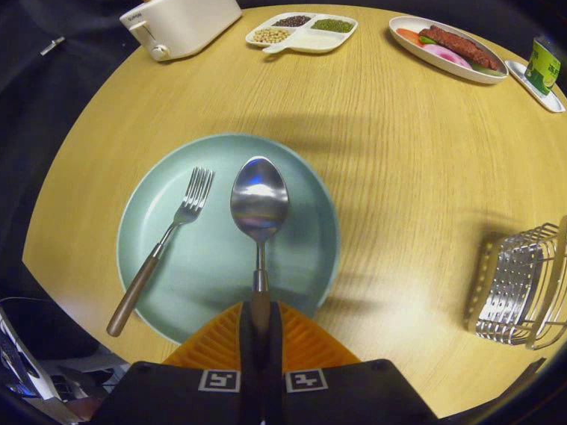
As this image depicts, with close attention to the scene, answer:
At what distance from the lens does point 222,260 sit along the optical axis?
7.73 inches

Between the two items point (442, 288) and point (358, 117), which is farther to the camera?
point (358, 117)

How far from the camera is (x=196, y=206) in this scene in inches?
8.34

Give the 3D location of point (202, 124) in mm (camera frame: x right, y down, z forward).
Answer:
(-93, -118, 256)

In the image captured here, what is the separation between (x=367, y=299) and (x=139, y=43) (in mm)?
1092

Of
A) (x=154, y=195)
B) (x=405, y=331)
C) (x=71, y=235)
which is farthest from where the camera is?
(x=71, y=235)

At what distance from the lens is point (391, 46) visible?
253 millimetres

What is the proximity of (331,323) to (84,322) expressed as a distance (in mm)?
305

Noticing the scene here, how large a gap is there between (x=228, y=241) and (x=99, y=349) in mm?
1432

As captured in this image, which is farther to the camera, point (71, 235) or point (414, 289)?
point (71, 235)

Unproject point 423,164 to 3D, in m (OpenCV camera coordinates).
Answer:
(0.129, -0.049, 0.193)

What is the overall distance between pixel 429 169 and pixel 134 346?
1.181 ft

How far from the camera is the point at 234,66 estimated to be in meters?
0.285

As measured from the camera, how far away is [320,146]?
0.218 m

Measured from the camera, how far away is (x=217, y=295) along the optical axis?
0.187 metres

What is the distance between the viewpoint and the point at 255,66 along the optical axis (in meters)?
0.277

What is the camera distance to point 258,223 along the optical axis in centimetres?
16.2

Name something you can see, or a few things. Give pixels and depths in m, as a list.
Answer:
- spoon (260, 204): 0.162 m
